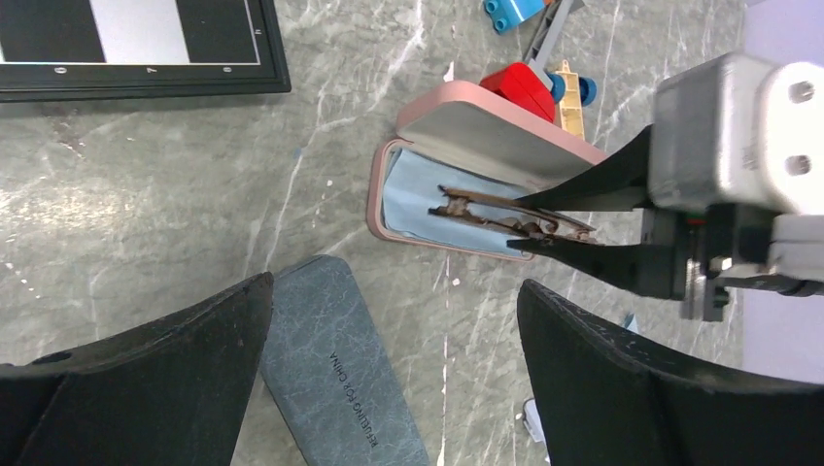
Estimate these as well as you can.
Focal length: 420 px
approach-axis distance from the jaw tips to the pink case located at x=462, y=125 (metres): 0.143
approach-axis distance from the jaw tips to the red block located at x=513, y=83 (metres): 0.219
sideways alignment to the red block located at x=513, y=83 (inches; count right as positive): +3.3
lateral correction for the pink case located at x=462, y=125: right
